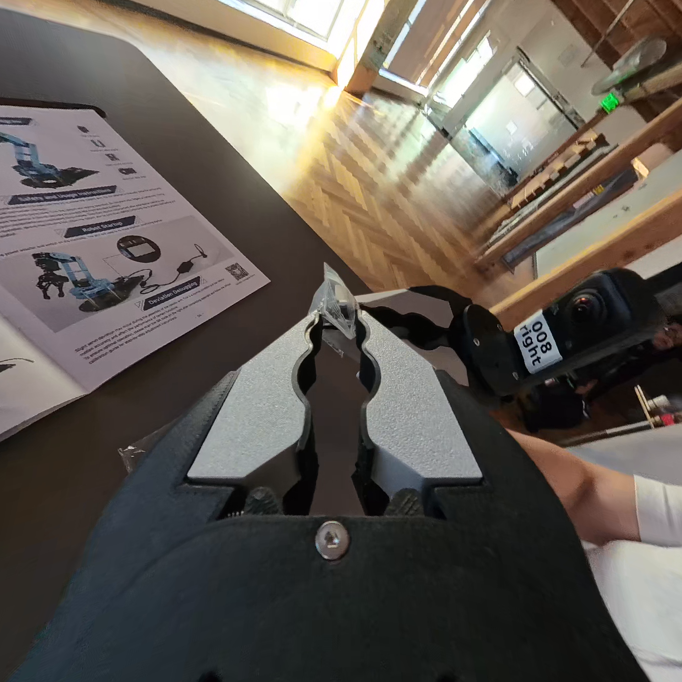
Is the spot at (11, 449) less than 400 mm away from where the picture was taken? Yes.
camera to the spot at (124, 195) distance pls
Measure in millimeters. Around 302 mm.
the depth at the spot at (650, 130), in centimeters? Around 284.0 cm.
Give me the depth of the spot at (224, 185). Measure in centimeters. Around 40.0 cm.
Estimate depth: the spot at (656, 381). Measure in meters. Around 3.616 m.
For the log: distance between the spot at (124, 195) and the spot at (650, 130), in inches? Around 180.6 in.
